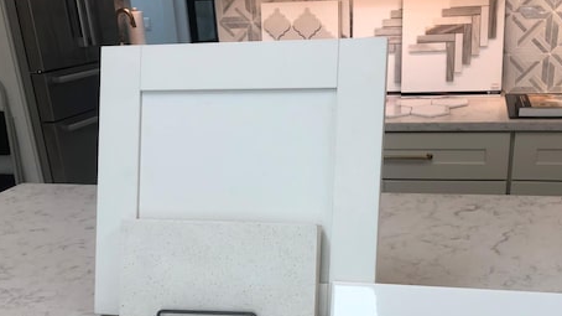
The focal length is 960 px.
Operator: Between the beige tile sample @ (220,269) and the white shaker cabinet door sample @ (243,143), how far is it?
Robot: 147 mm
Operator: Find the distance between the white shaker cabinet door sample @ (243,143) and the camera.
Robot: 1105 mm
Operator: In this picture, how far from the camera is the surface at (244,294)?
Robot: 1097 mm
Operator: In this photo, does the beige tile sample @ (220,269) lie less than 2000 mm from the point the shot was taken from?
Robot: yes
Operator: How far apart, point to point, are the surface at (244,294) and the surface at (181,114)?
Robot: 222 mm
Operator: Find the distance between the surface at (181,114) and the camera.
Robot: 1116 mm
